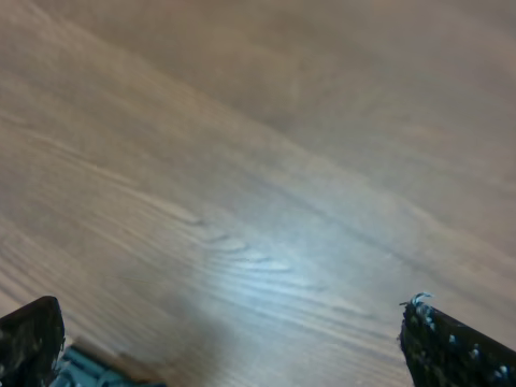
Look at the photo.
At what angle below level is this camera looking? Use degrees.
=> 73°
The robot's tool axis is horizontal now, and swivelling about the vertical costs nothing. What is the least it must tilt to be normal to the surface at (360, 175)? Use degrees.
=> 90°
